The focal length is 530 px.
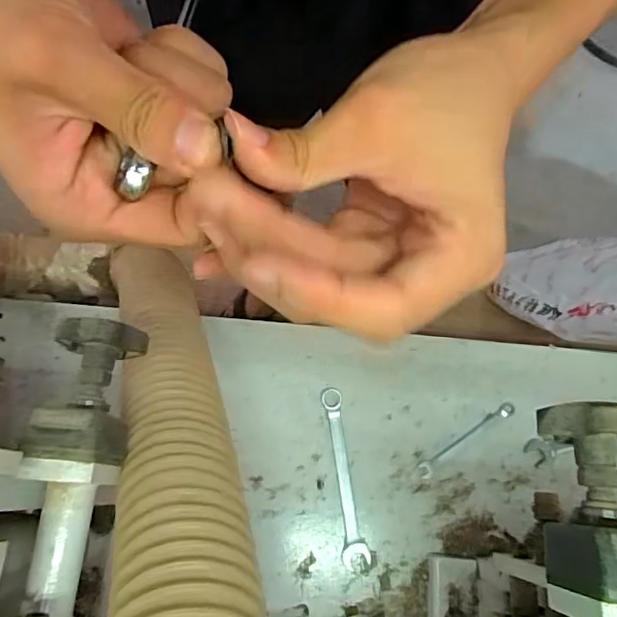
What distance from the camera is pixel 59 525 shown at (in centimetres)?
32.9

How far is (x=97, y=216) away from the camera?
0.181 meters

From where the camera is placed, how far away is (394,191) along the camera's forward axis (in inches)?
7.05

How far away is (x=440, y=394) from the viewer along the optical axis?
65.5 cm

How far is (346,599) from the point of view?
0.582m

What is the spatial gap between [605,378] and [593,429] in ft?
1.498

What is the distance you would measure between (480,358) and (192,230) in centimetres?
56.3

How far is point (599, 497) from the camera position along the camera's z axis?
0.899 ft

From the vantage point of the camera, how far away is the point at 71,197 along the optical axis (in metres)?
0.178

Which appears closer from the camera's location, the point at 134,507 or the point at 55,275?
the point at 134,507

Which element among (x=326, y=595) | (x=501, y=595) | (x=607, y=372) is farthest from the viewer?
(x=607, y=372)

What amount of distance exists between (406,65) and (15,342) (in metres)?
0.663

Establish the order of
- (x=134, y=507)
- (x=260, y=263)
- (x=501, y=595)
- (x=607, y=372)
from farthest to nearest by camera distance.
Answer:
1. (x=607, y=372)
2. (x=501, y=595)
3. (x=134, y=507)
4. (x=260, y=263)

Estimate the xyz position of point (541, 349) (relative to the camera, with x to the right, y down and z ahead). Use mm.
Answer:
(301, 53, 681)

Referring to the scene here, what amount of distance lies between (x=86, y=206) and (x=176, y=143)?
0.041m

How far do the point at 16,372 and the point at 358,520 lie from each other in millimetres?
457

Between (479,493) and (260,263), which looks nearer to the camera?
(260,263)

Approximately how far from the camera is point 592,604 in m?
0.238

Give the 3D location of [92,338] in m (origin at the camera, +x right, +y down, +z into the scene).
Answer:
(-0.145, 0.020, 0.354)

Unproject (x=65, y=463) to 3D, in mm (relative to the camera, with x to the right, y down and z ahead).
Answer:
(-144, 92, 312)

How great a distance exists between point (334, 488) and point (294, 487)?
0.155 ft

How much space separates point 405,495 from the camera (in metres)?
0.619

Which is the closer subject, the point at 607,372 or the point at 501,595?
the point at 501,595
